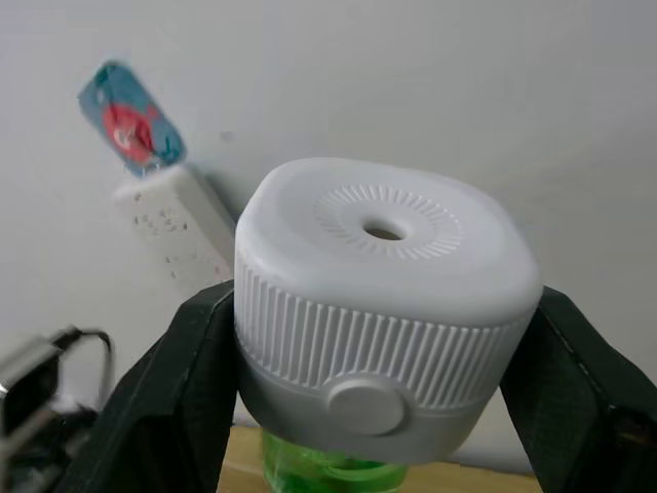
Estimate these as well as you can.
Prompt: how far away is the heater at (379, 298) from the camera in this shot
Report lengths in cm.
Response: About 6.0 cm

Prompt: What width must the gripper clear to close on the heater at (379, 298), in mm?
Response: About 51 mm

